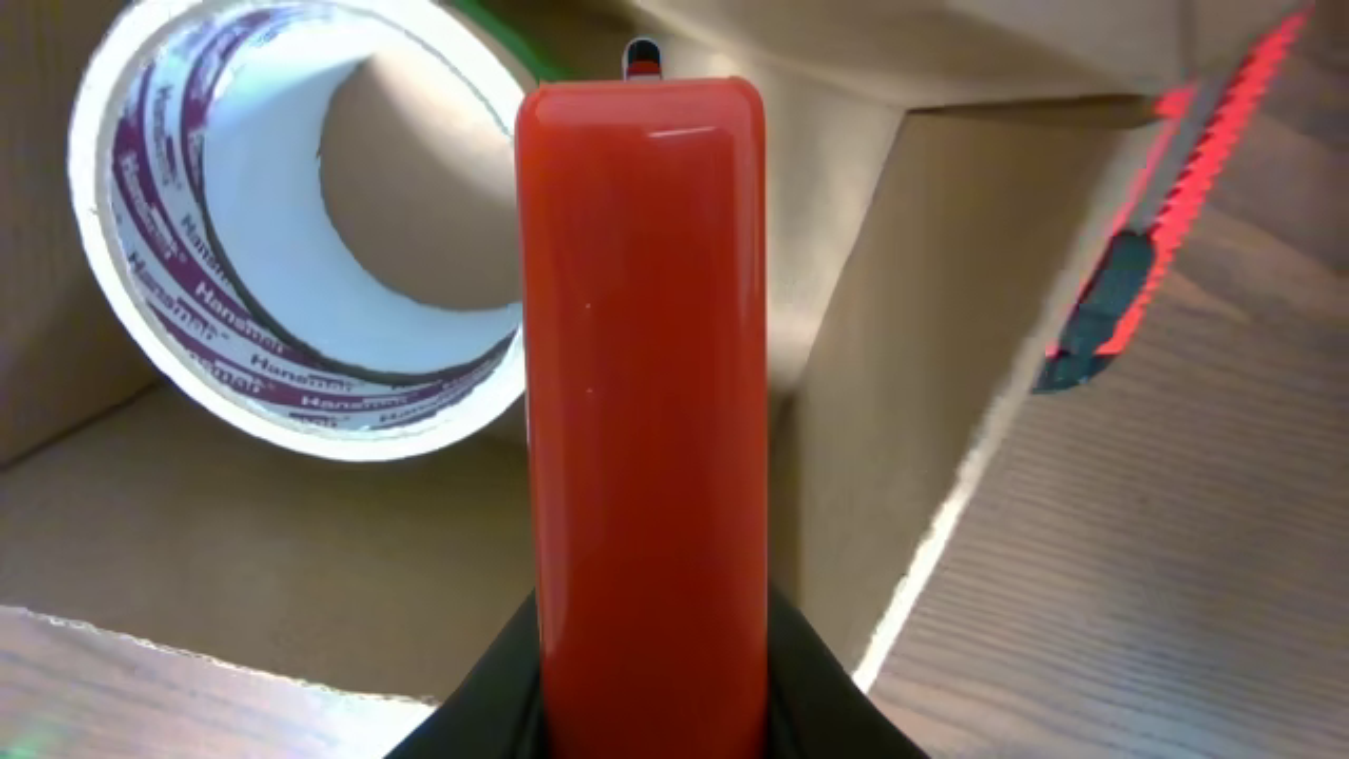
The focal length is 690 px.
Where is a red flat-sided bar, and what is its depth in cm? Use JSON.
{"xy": [637, 359], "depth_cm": 6.2}
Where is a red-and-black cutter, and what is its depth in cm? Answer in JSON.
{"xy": [1149, 235], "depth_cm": 18.6}
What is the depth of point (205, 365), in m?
0.131
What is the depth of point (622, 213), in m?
0.059
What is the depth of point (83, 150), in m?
0.115
